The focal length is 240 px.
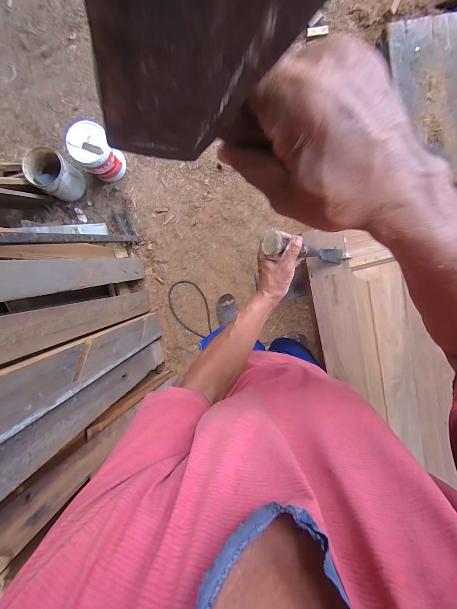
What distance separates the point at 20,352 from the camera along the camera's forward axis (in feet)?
1.910

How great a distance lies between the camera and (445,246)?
15.8cm

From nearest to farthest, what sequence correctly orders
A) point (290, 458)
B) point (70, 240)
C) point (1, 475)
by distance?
point (290, 458), point (1, 475), point (70, 240)

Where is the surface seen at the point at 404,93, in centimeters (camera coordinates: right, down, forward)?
(40.8, -48.8, 55.3)

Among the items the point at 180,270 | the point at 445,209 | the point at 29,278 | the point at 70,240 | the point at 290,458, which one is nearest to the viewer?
the point at 445,209

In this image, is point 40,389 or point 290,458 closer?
point 290,458

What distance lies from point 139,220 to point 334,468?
52.05 inches

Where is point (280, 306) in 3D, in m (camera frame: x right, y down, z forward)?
(0.291, 0.010, 1.336)

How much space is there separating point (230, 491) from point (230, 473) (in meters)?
0.014

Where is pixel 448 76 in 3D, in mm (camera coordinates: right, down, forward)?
(520, -540, 565)

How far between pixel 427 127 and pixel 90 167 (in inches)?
50.26

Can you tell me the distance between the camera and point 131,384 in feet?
3.326

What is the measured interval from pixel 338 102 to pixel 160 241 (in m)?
1.232

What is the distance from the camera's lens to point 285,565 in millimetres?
160

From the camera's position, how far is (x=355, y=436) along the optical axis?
9.46 inches

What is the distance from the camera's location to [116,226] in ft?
4.014

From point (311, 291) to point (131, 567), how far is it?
1.809 ft

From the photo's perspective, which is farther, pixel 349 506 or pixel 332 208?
pixel 349 506

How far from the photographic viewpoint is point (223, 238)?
1.286m

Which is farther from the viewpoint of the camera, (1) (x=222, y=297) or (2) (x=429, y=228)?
(1) (x=222, y=297)

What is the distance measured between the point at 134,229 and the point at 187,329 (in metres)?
0.597

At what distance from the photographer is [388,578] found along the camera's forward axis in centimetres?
14.0

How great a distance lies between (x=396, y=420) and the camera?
26.14 inches
